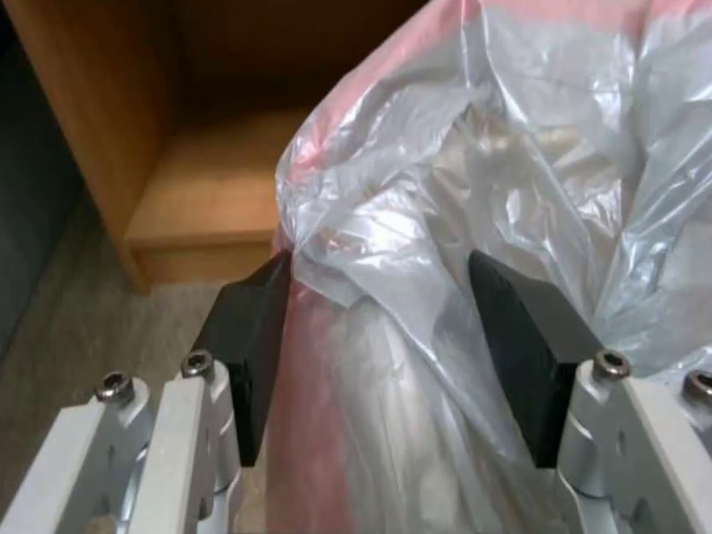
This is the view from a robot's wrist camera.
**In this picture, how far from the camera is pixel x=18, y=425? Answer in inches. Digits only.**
15.0

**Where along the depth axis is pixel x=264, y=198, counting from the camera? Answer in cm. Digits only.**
46.5

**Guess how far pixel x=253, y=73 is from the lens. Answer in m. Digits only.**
0.615

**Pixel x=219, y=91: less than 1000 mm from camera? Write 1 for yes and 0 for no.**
1

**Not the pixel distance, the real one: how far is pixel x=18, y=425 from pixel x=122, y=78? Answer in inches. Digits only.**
11.3

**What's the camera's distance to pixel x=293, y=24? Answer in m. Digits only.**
0.585

